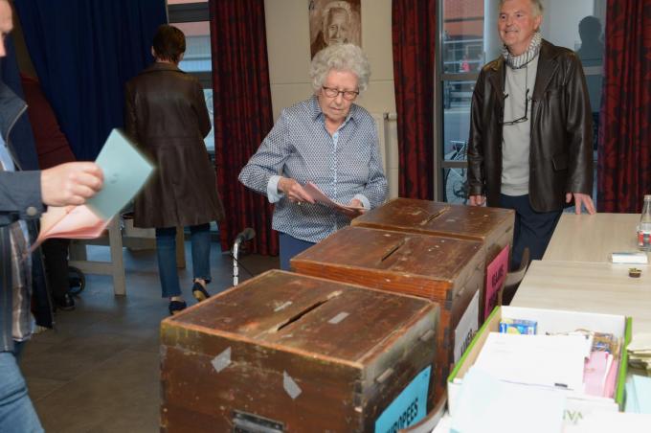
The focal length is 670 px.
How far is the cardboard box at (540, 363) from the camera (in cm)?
126.0
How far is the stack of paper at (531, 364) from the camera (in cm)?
112.3
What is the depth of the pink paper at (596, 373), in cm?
111.2
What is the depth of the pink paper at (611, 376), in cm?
108.7
